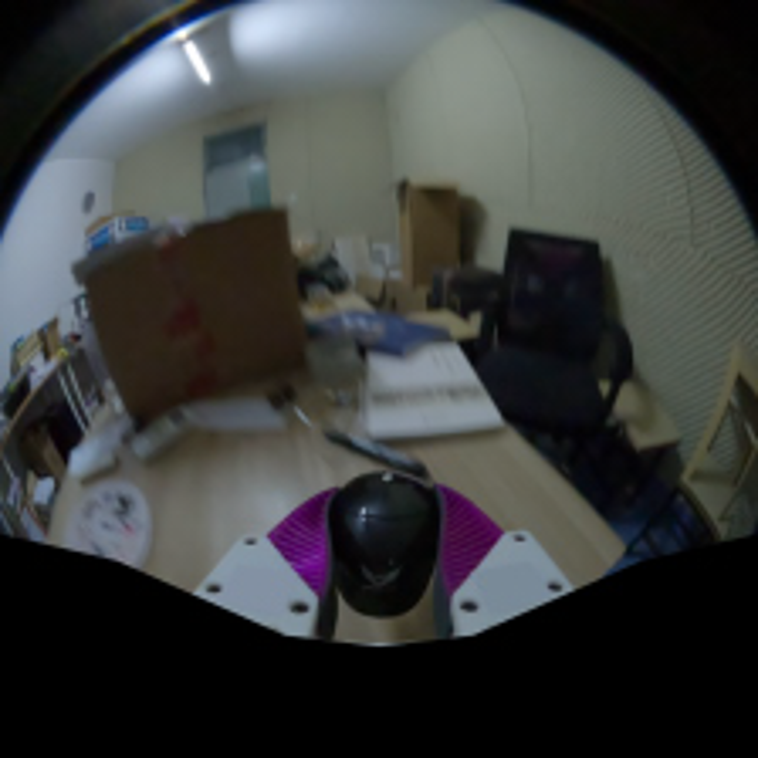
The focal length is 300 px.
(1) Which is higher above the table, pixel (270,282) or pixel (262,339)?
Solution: pixel (270,282)
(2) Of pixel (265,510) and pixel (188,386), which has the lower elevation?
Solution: pixel (265,510)
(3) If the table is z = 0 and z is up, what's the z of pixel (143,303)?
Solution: 21.3 cm
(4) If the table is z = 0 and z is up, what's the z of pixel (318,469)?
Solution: 0.0 cm
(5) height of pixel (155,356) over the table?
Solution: 11.2 cm
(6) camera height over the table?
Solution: 25.6 cm
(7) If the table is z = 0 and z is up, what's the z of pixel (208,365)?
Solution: 6.1 cm
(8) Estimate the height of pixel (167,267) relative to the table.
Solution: 25.7 cm
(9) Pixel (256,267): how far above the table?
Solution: 20.9 cm
